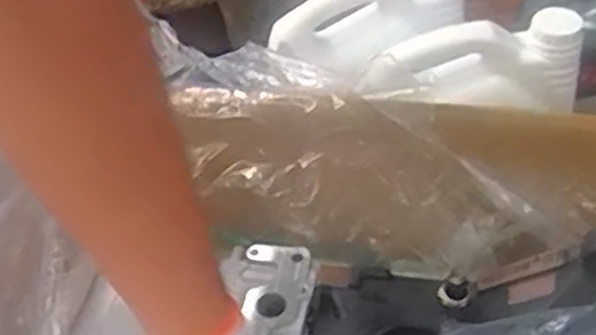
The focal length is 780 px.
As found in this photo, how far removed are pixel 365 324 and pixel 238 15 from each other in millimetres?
569

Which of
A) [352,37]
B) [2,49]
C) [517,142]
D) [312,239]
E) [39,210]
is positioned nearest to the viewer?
[2,49]

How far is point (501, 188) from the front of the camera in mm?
625

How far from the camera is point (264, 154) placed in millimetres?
667

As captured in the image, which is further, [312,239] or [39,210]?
[312,239]

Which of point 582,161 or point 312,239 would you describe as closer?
point 582,161

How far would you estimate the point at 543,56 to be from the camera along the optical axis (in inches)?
30.41

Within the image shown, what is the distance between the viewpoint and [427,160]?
635mm

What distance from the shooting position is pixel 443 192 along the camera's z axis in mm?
645

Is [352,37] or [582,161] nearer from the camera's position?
[582,161]

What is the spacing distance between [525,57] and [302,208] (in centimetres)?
28.7

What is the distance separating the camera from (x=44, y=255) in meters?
0.521

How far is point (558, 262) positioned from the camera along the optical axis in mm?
580

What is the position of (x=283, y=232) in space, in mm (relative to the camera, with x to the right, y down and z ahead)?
(-13, 59, 691)

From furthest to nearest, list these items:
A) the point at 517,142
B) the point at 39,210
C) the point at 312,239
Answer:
the point at 312,239
the point at 517,142
the point at 39,210

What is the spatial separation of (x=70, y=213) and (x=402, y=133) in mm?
321

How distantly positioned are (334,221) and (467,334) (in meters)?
0.165

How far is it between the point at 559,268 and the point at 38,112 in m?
0.399

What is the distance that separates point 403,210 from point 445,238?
4.3cm

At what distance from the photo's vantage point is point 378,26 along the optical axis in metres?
0.872

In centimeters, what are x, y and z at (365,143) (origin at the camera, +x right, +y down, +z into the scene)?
(5.5, -1.9, 64.0)

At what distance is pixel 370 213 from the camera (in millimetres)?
660

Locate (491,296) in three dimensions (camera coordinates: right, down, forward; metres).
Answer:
(0.152, 0.102, 0.611)
